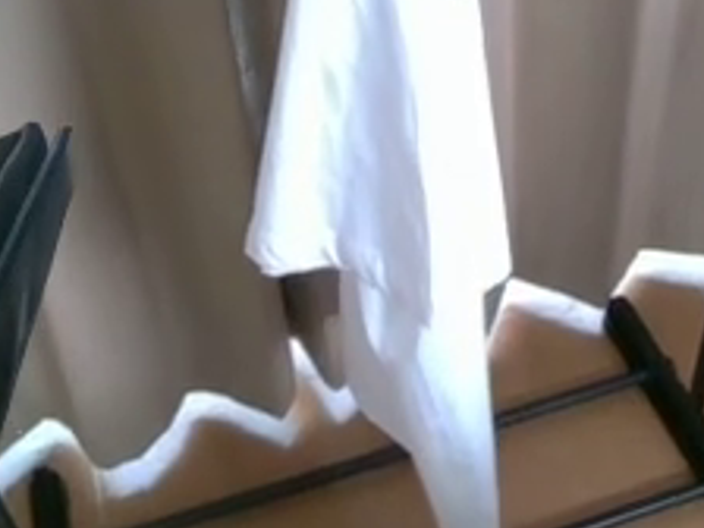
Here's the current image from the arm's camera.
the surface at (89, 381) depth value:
1.16 m
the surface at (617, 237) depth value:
1.28 m
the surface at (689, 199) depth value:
1.34 m
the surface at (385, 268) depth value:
0.50 m
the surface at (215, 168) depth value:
1.03 m
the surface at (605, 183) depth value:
1.21 m
